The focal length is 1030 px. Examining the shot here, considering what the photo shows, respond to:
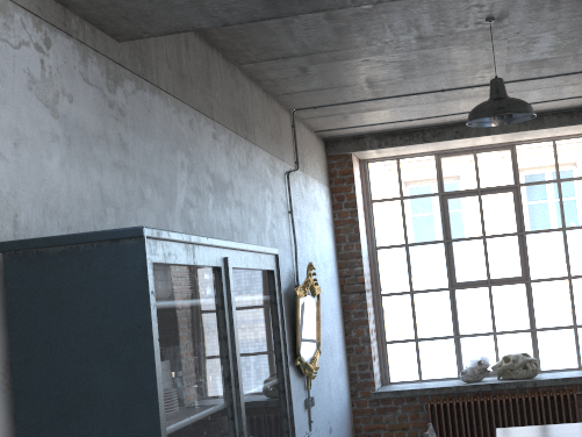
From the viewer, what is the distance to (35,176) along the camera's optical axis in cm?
422

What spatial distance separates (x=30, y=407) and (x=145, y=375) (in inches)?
17.6

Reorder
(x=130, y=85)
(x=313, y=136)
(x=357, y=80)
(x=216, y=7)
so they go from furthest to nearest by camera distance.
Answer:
(x=313, y=136)
(x=357, y=80)
(x=130, y=85)
(x=216, y=7)

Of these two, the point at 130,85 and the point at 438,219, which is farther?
the point at 438,219

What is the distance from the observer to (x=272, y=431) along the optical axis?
17.9 ft

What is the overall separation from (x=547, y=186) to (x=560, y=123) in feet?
3.58

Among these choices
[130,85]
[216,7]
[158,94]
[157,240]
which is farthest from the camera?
[158,94]

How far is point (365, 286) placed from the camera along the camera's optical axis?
12379mm

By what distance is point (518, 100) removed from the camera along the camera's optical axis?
733 cm

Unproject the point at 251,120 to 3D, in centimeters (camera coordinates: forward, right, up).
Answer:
(848, -33, 81)

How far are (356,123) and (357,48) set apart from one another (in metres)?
3.53

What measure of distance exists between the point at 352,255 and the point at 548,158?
2.76 meters

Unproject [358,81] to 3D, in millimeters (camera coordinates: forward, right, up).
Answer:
(9313, 607, 1232)

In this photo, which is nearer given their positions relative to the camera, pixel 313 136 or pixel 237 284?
pixel 237 284

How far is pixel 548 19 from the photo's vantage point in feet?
25.3

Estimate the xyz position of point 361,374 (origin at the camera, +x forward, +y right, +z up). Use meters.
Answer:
(12.32, 0.85, -1.87)

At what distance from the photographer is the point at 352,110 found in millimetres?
10743

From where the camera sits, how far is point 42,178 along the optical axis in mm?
4283

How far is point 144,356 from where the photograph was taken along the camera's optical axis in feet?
11.8

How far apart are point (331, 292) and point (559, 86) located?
11.1 feet

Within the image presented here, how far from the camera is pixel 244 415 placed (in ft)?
15.8

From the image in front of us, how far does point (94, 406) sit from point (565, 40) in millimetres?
6032

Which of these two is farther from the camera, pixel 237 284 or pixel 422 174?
pixel 422 174
